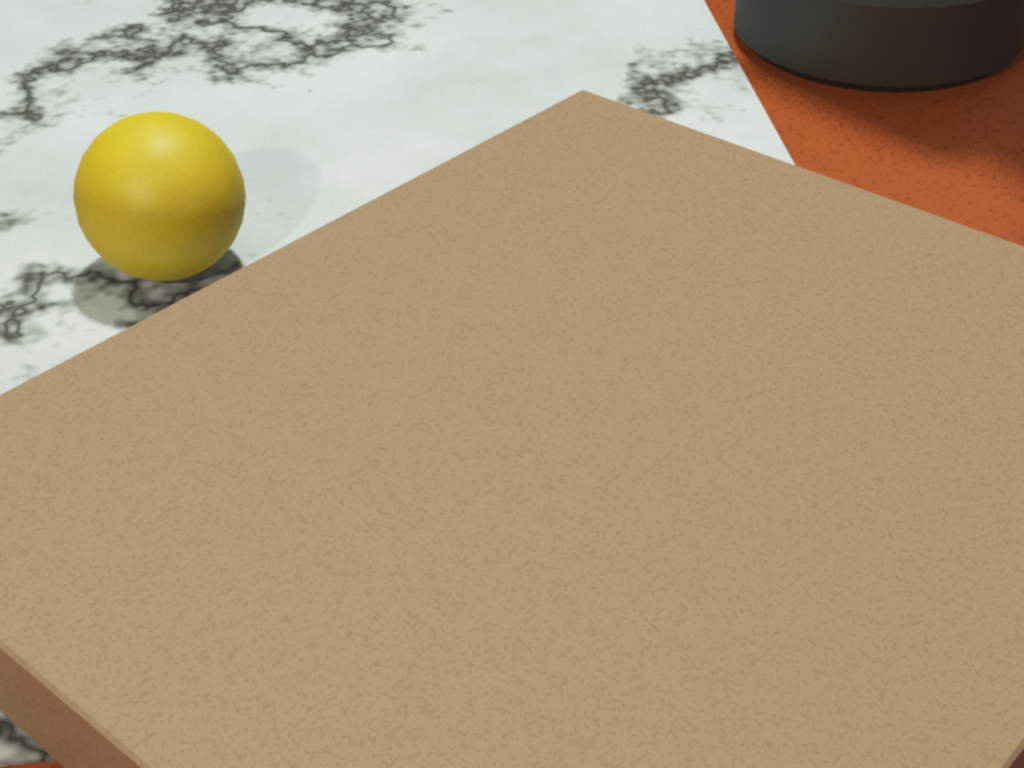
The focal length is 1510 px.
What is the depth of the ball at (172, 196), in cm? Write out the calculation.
Real size ≈ 4.4 cm
Edge pixels: (73, 196), (245, 196)
Apparent size = 245 - 73 = 172 px
Depth = focal length · real size / apparent size = 1510 · 4.4 / 172 = 38.6 cm
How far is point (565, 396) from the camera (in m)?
0.324
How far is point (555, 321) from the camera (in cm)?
34.7
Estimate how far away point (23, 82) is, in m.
0.515
